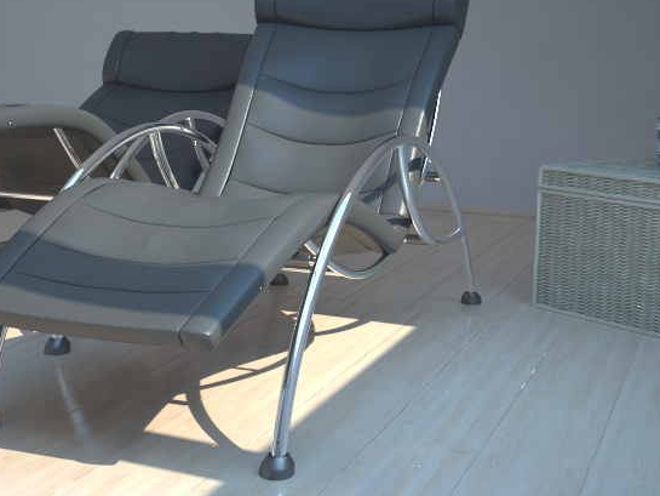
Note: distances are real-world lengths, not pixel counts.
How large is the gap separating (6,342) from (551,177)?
6.16 ft

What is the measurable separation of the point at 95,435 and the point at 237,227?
0.59 metres

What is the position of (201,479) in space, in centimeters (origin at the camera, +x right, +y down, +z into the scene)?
(-27, 49, 227)

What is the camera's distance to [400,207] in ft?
10.3

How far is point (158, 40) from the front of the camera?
15.0 feet

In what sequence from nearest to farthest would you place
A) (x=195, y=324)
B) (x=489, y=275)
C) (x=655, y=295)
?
(x=195, y=324)
(x=655, y=295)
(x=489, y=275)

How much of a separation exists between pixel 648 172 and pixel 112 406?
1.96 meters

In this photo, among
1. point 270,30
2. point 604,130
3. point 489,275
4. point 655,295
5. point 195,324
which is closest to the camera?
point 195,324

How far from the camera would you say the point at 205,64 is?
4458 millimetres

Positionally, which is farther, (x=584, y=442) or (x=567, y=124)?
(x=567, y=124)

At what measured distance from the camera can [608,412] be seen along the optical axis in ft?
8.90

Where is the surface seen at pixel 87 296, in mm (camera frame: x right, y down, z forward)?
(-513, 103, 2304)

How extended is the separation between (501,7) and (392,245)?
312cm

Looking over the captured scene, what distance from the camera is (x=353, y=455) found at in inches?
95.0

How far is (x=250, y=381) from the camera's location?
9.65ft

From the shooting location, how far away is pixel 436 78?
11.0 ft

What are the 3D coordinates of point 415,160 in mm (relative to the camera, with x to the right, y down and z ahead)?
(260, -263, 3233)

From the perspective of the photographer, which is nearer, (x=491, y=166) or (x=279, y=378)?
(x=279, y=378)

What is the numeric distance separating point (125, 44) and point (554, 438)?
9.33 feet

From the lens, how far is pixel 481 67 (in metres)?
5.87

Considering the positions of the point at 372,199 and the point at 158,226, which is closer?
the point at 158,226

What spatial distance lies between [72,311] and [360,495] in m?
0.71

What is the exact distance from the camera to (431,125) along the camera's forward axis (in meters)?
3.44
